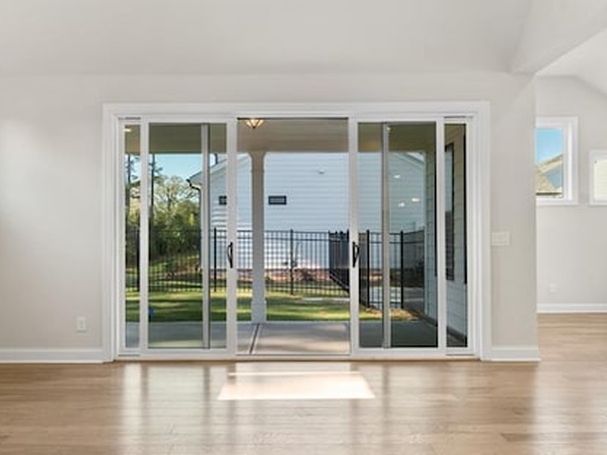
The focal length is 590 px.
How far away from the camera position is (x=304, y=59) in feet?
17.5

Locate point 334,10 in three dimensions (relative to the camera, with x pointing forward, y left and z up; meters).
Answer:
(5.01, -0.26, 1.82)

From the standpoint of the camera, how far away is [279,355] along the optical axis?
560cm

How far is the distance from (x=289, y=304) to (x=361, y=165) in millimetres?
5360

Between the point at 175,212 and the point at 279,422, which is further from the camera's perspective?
the point at 175,212

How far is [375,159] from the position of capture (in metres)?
5.62

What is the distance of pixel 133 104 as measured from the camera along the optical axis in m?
5.46

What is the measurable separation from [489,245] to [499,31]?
189cm

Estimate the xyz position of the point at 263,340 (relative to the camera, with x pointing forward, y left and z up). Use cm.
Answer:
(677, 47, -131)

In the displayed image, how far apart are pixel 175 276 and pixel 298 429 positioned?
2.53 m

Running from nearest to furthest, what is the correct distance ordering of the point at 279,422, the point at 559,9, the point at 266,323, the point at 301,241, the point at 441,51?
1. the point at 279,422
2. the point at 559,9
3. the point at 441,51
4. the point at 266,323
5. the point at 301,241

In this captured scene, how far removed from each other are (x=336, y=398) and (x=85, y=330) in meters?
2.60

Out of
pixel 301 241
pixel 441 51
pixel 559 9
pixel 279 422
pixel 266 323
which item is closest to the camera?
pixel 279 422

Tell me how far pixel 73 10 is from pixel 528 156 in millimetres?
4212

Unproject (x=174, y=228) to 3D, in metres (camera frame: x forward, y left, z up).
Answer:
(5.53, 1.23, -0.01)

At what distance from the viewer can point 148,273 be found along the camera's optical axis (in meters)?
5.50

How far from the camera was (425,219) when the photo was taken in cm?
564

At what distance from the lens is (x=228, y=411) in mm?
3748

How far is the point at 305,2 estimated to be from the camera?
4949 mm

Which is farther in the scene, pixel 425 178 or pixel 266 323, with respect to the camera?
pixel 266 323

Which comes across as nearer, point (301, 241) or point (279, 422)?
point (279, 422)

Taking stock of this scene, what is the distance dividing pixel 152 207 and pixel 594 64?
6441 millimetres

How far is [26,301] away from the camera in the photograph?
5330 mm
